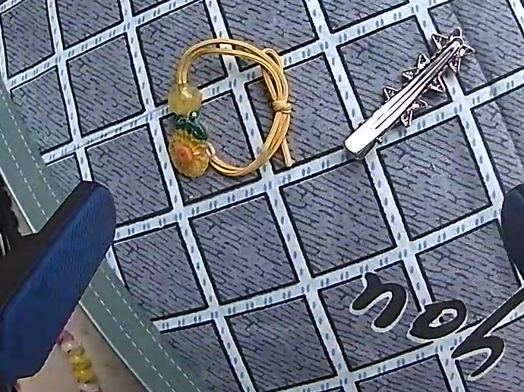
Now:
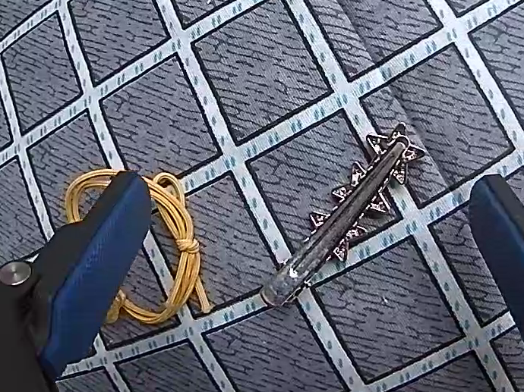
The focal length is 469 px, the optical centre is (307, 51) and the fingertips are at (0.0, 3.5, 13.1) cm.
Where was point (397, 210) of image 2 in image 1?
[448, 94]
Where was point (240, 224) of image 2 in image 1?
[326, 95]
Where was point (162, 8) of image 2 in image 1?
out of view
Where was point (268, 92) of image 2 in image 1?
out of view
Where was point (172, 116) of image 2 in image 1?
[279, 7]
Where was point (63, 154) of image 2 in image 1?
[174, 32]
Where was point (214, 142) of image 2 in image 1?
[313, 29]
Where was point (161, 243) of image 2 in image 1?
[256, 107]
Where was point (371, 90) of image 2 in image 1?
[437, 4]
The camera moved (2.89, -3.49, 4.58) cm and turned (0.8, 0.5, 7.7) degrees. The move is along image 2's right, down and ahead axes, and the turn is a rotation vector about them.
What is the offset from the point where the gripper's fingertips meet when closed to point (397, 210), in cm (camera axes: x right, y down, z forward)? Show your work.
Match in image 1: (448, 94)
Lens distortion: small
Corrected for the turn = (448, 94) rotated by (-0.8, -0.5, -7.7) degrees = (449, 81)
Disparity in y = 81 − 210 = -129 px
Pixels from centre = 81 − 51 = 30 px
Depth = (focal length × move down − pixels from centre × move ahead) / disparity = (469 × (-3.49) − 30 × 4.58) / (-129) = (-1636.81 − 137.4) / (-129) = -1774.21 / (-129) = 13.8 cm
Right of the camera ≈ 2.8 cm
Down from the camera ≈ 4.9 cm
From the fingertips = (right, down, depth) − fingertips = (2.8, 4.9, 13.8) − (0.0, 3.5, 13.1) = (2.8, 1.4, 0.7) cm
Between the fingers? maybe
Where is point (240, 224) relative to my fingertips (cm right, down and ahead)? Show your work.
Match in image 1: (326, 95)
Lens distortion: too large to triangulate
Depth by eye ≈ 13.7 cm
Right of the camera ≈ -2.1 cm
Down from the camera ≈ 5.4 cm
From the fingertips = (right, down, depth) − fingertips = (-2.1, 5.4, 13.7) − (0.0, 3.5, 13.1) = (-2.1, 1.9, 0.6) cm
Between the fingers? no
